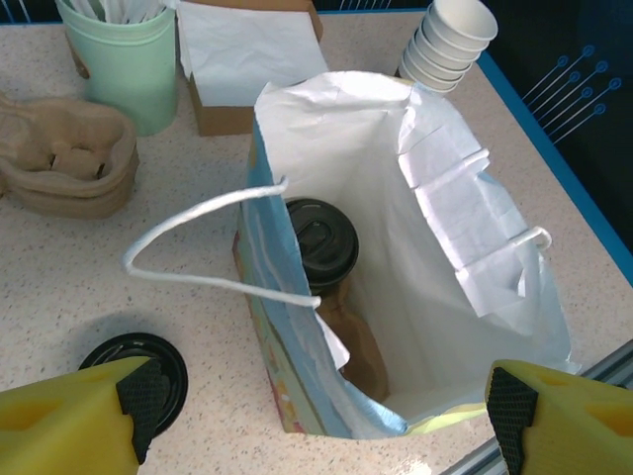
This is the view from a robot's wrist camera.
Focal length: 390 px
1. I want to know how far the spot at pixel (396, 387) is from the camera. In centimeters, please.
roughly 39.1 cm
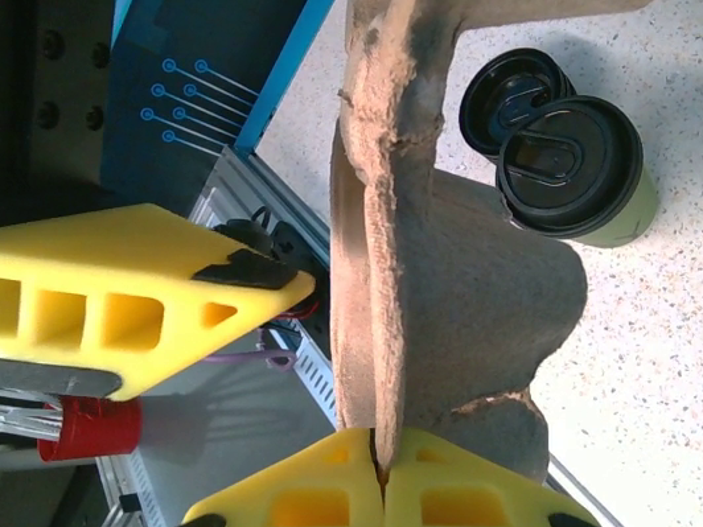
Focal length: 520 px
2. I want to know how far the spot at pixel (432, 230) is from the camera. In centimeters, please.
roughly 8.7 cm
